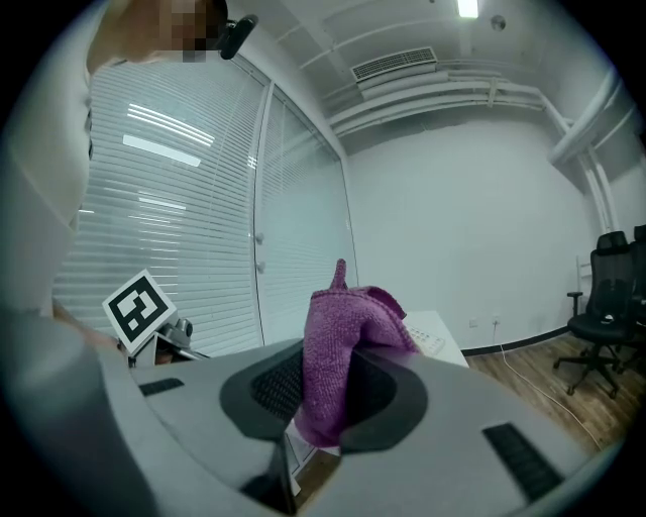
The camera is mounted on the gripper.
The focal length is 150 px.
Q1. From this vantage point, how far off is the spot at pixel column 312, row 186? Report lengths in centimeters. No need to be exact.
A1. The spot at pixel column 312, row 186 sits about 101 centimeters away.

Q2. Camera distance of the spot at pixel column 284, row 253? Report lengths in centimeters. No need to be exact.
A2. Somewhere near 70 centimeters.

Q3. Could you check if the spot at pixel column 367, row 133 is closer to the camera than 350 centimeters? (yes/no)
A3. Yes

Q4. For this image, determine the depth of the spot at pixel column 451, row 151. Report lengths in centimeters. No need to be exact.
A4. Around 117 centimeters.

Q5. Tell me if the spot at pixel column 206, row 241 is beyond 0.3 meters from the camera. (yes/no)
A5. Yes

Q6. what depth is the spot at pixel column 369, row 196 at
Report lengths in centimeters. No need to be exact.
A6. I'd say 159 centimeters.

